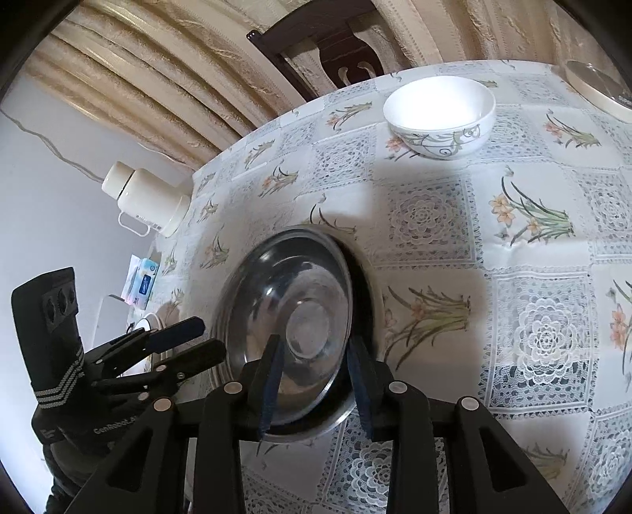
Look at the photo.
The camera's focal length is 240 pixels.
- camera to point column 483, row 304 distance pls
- Around 14.0 cm.
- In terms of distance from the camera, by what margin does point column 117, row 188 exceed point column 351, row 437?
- Around 24.7 cm deeper.
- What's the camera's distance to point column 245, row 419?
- Depth: 6.7 cm.
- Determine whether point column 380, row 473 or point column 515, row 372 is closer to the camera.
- Point column 515, row 372, it seems.
